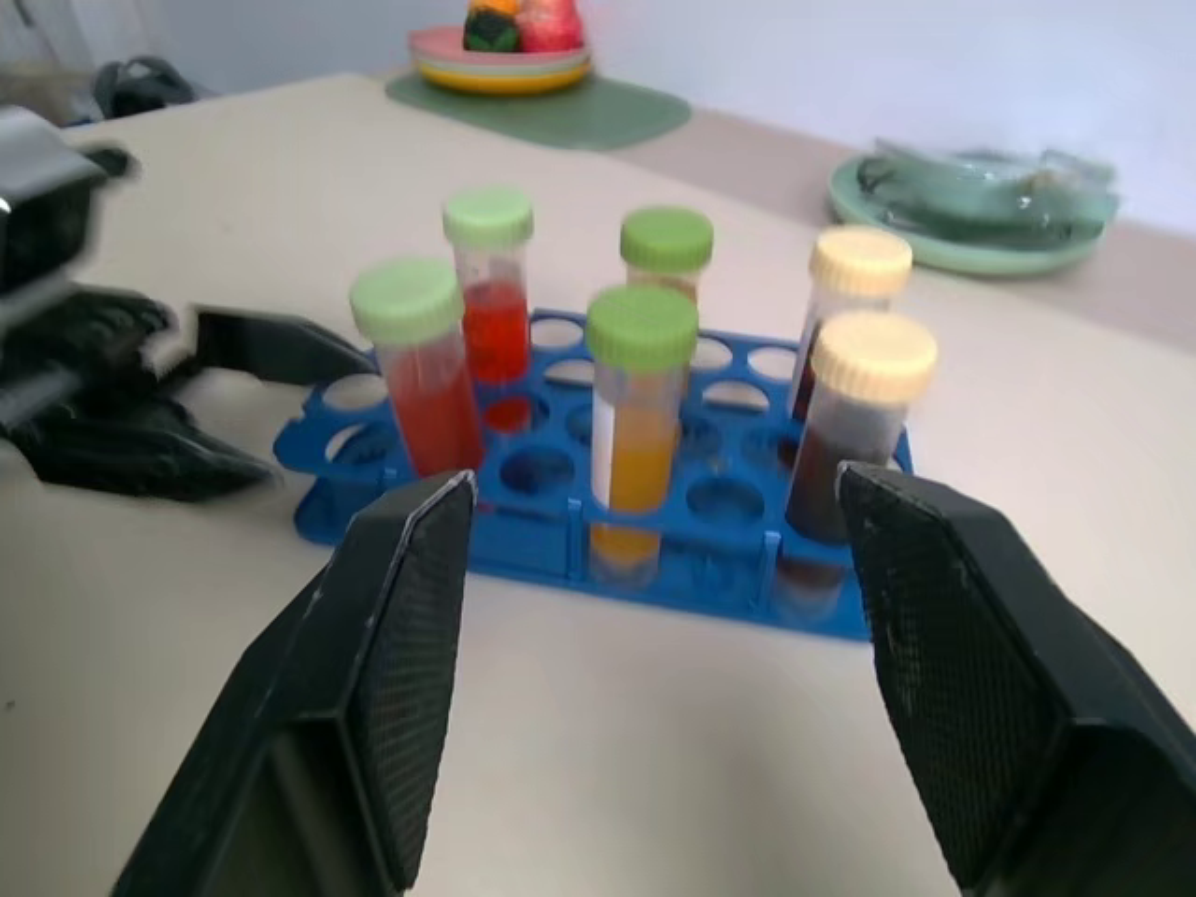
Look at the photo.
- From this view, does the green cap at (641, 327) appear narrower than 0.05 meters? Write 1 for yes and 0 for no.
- 1
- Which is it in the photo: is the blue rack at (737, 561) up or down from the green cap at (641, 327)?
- down
